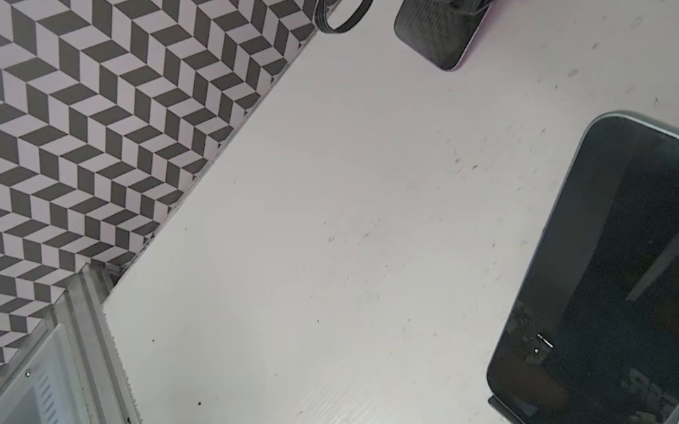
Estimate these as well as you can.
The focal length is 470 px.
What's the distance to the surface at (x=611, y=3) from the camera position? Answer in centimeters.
Around 33.9 centimeters
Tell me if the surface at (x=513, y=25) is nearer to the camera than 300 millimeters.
Nope
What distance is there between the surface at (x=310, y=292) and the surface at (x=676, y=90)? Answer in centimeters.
Around 28.7 centimeters
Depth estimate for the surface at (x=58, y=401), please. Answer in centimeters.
Around 51.0 centimeters
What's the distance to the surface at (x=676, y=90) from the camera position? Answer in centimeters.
Around 30.2 centimeters
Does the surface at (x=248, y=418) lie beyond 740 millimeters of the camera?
Nope
